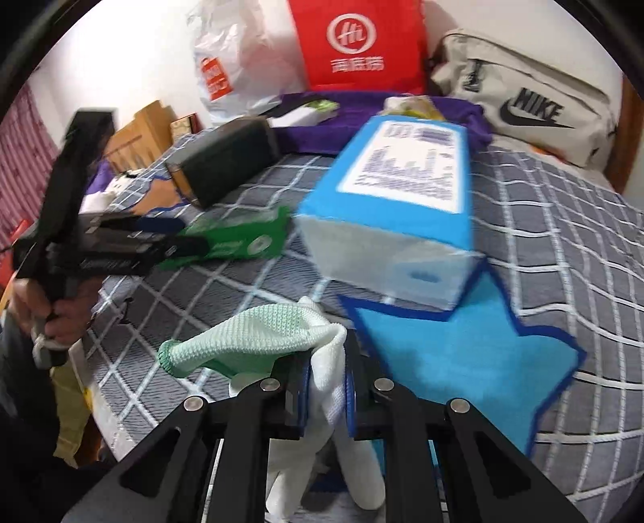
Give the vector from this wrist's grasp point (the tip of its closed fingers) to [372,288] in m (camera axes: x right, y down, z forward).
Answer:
(0.026, -0.028, 0.019)

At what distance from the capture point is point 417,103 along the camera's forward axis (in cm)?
25.4

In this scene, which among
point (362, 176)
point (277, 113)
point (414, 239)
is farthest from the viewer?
point (277, 113)

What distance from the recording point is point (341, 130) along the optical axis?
0.773ft

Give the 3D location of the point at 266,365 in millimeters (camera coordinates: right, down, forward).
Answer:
(-26, 40, 100)

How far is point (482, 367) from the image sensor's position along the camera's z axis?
10.6cm

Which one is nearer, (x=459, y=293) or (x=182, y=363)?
(x=182, y=363)

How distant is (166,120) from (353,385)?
112.5 cm

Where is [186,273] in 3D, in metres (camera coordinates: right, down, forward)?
(-0.121, 0.000, 0.188)

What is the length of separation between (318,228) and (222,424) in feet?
0.323

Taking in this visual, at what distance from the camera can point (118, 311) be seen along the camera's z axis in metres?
0.175

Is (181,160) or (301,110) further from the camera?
(301,110)

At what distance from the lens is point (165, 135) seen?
0.733 metres

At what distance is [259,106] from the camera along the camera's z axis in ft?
1.348

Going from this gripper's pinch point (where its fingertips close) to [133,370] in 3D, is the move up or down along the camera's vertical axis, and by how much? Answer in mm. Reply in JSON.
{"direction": "down", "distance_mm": 38}

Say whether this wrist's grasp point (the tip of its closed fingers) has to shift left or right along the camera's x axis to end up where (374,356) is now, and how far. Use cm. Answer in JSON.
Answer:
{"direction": "right", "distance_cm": 2.4}

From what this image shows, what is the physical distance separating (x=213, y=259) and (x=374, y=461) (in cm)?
18.4

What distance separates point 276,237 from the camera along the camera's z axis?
192mm

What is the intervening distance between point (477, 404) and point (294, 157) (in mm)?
303

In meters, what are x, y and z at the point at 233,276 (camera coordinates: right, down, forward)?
(-0.070, 0.002, 0.176)

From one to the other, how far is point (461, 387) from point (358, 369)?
2.55 inches

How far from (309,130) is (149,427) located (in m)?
0.320

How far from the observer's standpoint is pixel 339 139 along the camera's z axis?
243mm

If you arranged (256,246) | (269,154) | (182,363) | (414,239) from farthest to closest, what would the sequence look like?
(269,154) > (256,246) > (414,239) > (182,363)

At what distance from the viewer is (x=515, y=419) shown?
0.270 feet

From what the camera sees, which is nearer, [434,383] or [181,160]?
[434,383]

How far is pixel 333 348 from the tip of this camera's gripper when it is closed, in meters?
0.028
